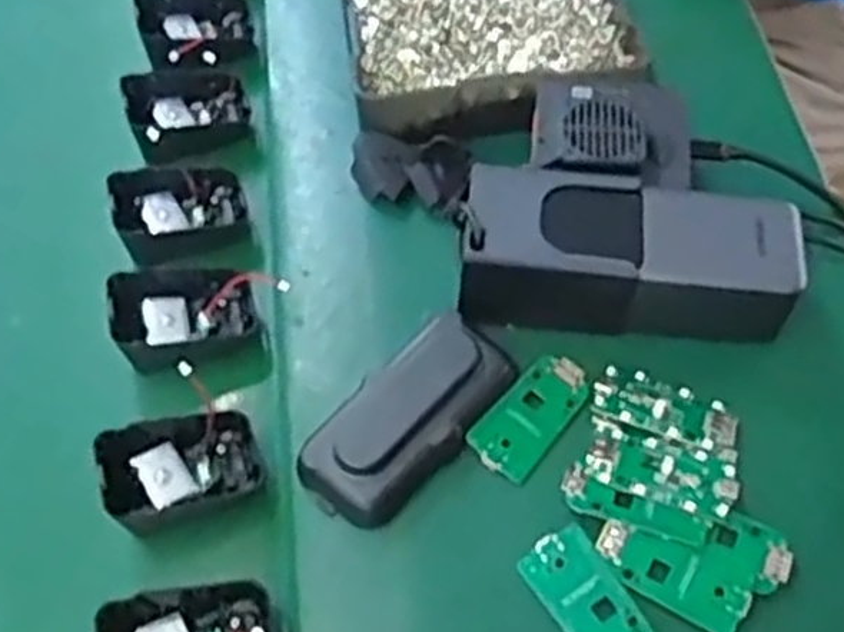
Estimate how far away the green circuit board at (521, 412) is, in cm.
46.9
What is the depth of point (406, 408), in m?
0.45
